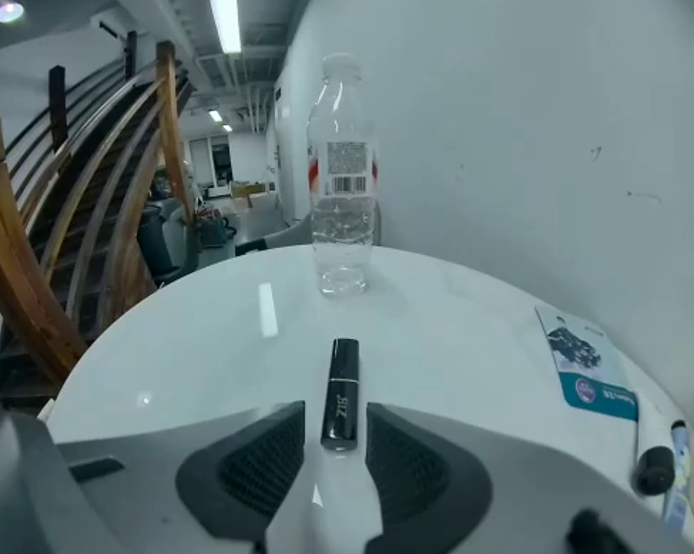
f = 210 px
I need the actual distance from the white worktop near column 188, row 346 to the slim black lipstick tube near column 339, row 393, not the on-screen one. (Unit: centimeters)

15.2 centimeters

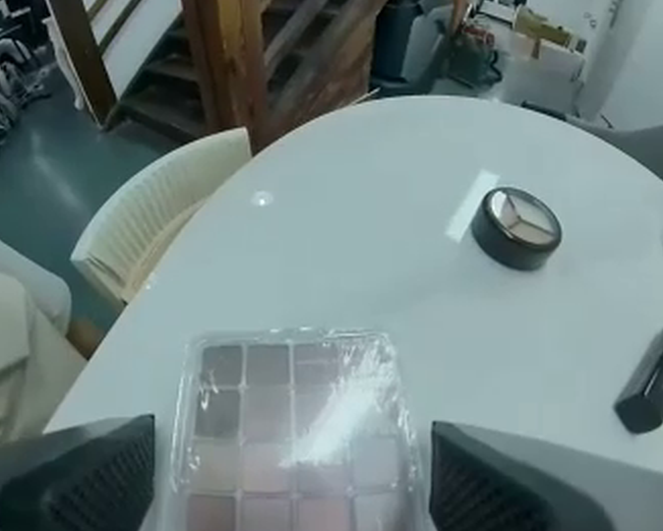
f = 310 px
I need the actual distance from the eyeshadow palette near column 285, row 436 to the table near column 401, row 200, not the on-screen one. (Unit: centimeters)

14.7 centimeters

